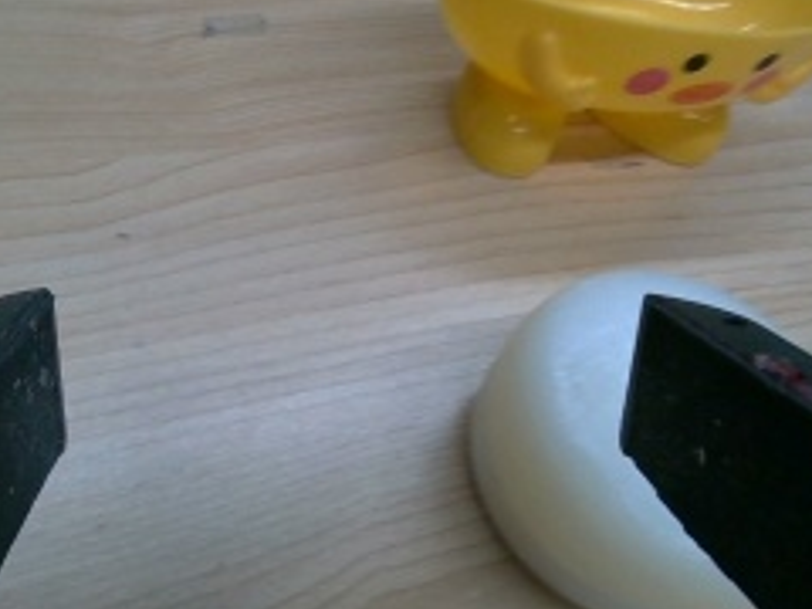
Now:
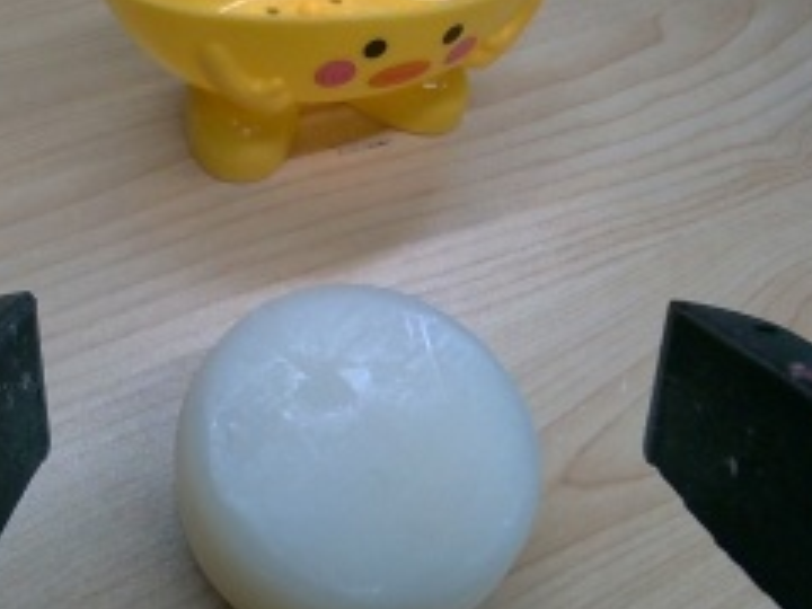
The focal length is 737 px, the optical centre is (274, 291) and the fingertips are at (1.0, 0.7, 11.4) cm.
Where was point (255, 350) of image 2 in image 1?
[590, 316]
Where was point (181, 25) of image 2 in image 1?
[521, 10]
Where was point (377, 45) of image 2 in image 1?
[699, 60]
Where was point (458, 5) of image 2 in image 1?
[772, 35]
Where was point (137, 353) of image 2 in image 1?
[414, 313]
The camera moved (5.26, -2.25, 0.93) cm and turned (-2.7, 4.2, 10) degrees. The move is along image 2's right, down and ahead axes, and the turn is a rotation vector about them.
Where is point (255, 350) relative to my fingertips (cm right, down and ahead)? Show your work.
Match in image 1: (590, 316)
Lens distortion: small
With the camera's turn undone = (590, 316) rotated by (2.7, -4.2, -10) degrees = (525, 232)
Parallax in x = 525 − 255 = 270 px
Pixels from centre = 525 − 274 = 251 px
Depth = (focal length × move right − pixels from centre × move ahead) / parallax = (737 × 5.26 − 251 × 0.93) / 270 = (3876.62 − 233.43) / 270 = 3643.19 / 270 = 13.5 cm
Right of the camera = (x − centre x) × depth / focal length = (255 − 274) × 13.5 / 737 = -0.3 cm
Down from the camera = (y − centre y) × depth / focal length = (350 − 291) × 13.5 / 737 = 1.1 cm
From the fingertips = (right, down, depth) − fingertips = (-0.3, 1.1, 13.5) − (1.0, 0.7, 11.4) = (-1.3, 0.4, 2.1) cm
Is that point where the fingertips would close? no
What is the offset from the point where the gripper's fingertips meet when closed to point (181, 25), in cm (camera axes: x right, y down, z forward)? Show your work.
Match in image 1: (521, 10)
Lens distortion: small
With the camera's turn undone = (521, 10) rotated by (2.7, -4.2, -10) degrees = (412, -59)
Parallax in x = 412 − 181 = 231 px
Pixels from centre = 412 − 274 = 138 px
Depth = (focal length × move right − pixels from centre × move ahead) / parallax = (737 × 5.26 − 138 × 0.93) / 231 = (3876.62 − 128.34) / 231 = 3748.28 / 231 = 16.2 cm
Right of the camera = (x − centre x) × depth / focal length = (181 − 274) × 16.2 / 737 = -2.0 cm
Down from the camera = (y − centre y) × depth / focal length = (25 − 291) × 16.2 / 737 = -5.8 cm
From the fingertips = (right, down, depth) − fingertips = (-2.0, -5.8, 16.2) − (1.0, 0.7, 11.4) = (-3.0, -6.5, 4.8) cm
Is that point where the fingertips would close? no
